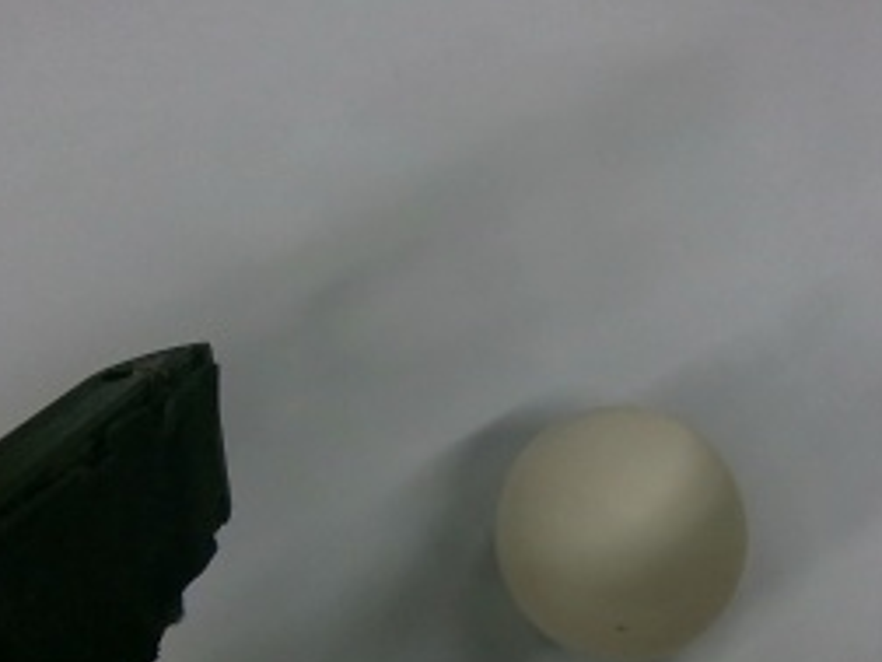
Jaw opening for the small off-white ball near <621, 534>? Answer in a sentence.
That'd be about 37 mm.
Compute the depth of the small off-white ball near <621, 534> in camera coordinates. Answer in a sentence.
The depth is 106 mm.
